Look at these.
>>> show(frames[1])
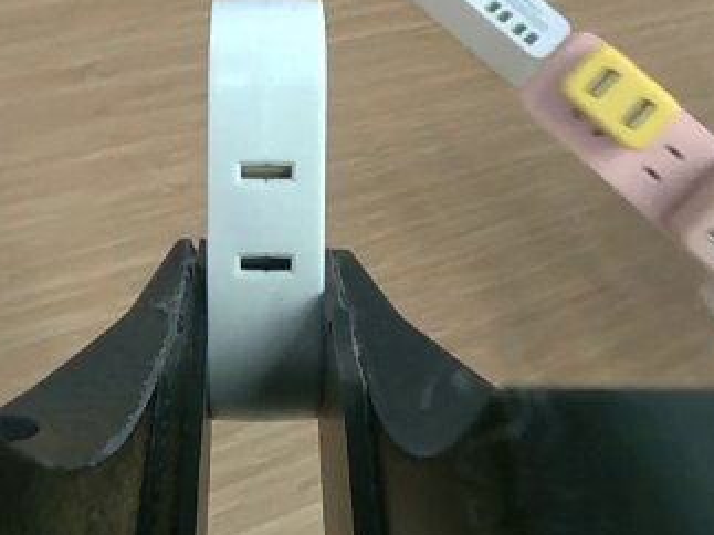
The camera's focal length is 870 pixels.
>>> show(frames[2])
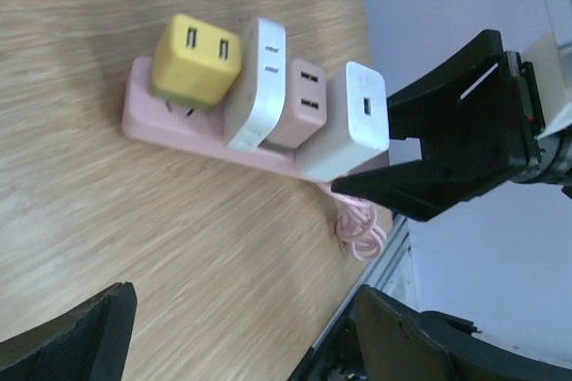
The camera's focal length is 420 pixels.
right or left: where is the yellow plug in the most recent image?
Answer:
Left.
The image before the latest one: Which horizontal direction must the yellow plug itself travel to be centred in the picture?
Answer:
Left.
